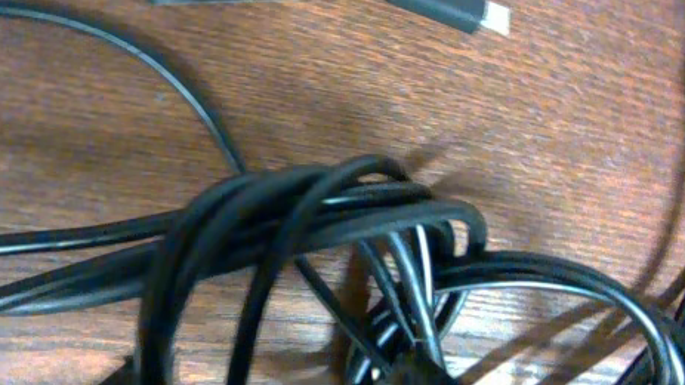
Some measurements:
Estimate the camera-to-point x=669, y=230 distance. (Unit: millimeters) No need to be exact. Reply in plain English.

Looks like 147 millimetres.

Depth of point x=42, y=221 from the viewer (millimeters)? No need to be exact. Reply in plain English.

Looks like 100 millimetres.

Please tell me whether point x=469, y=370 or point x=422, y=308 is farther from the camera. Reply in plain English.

Point x=469, y=370.

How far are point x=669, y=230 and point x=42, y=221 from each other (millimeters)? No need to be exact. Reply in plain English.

Roughly 167 millimetres.

